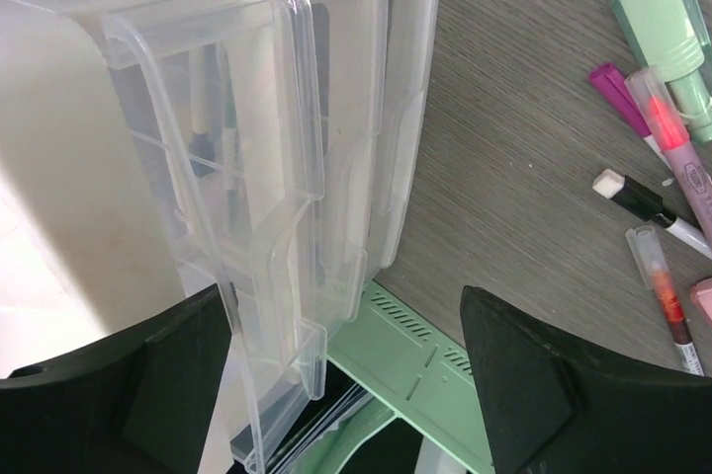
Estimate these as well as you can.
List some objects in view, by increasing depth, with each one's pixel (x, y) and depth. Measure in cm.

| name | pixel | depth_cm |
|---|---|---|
| purple marker | [606, 78] | 20.6 |
| orange marker | [652, 265] | 24.6 |

